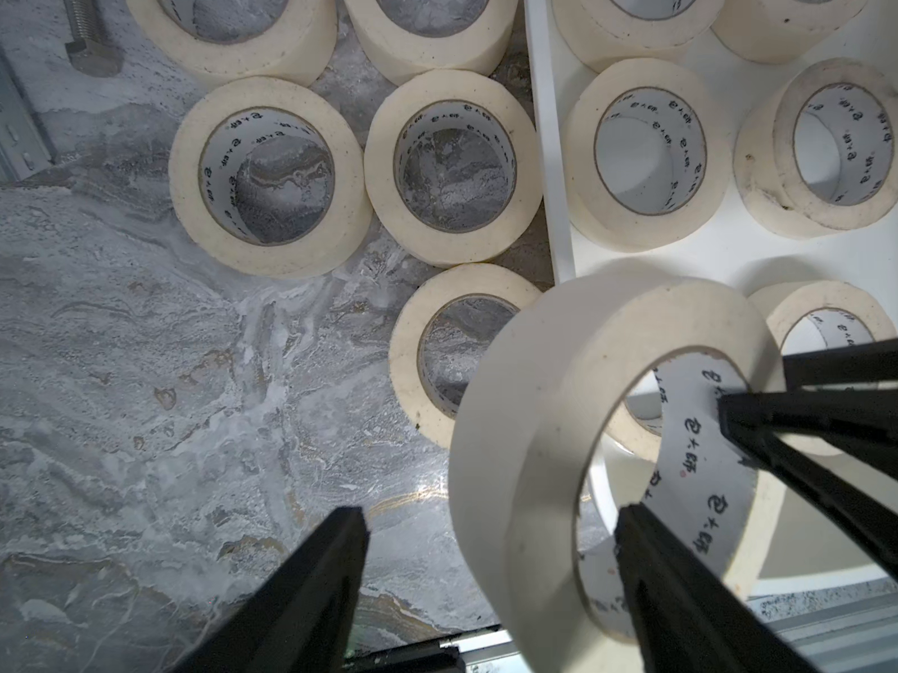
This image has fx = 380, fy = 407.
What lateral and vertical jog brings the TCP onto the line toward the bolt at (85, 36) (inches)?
10.2 to the left, 5.1 up
